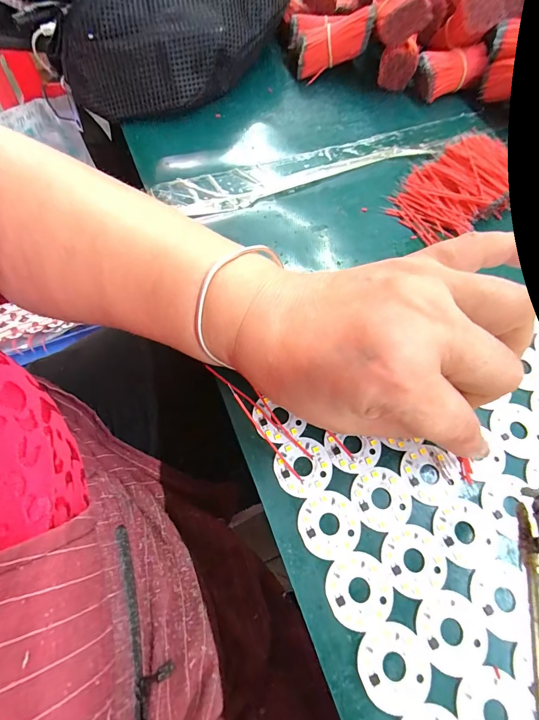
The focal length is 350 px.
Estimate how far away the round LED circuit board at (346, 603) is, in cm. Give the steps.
Endpoints: (359, 552), (359, 632)
Physical size ≈ 3.8 cm
Apparent size = 632 - 552 = 80 px
Distance from the camera = focal length × physical size / apparent size = 350 × 3.8 / 80 = 16.6 cm
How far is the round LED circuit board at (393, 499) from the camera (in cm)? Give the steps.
Endpoints: (359, 474), (388, 532)
Physical size ≈ 3.4 cm
Apparent size = √((388 - 359)² + (532 - 474)²) = 65 px
Distance from the camera = focal length × physical size / apparent size = 350 × 3.4 / 65 = 18.3 cm
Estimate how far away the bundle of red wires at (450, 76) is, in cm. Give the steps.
Endpoints: (413, 77), (486, 67)
Physical size ≈ 7.2 cm
Apparent size = √((486 - 413)² + (77 - 67)²) = 74 px
Distance from the camera = focal length × physical size / apparent size = 350 × 7.2 / 74 = 34.1 cm
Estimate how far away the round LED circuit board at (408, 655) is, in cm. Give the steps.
Endpoints: (394, 622), (394, 716)
Physical size ≈ 4.1 cm
Apparent size = 716 - 622 = 94 px
Distance from the camera = focal length × physical size / apparent size = 350 × 4.1 / 94 = 15.3 cm
